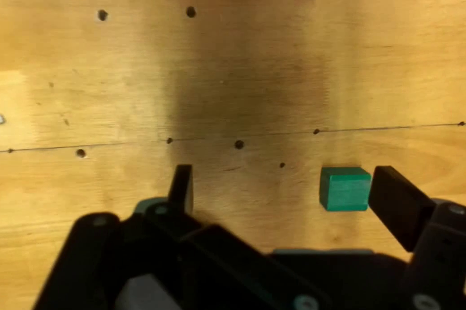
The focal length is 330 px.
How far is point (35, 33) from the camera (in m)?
0.312
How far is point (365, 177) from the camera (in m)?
0.316
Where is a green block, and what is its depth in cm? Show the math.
Pixel: (347, 190)
Opposite edges: (345, 167), (345, 211)
Span in the image = 211 - 167 = 44 px
Actual span ≈ 4.4 cm
Depth = focal length · actual span / span in the image = 330 · 4.4 / 44 = 33.0 cm
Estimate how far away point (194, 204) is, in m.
0.345
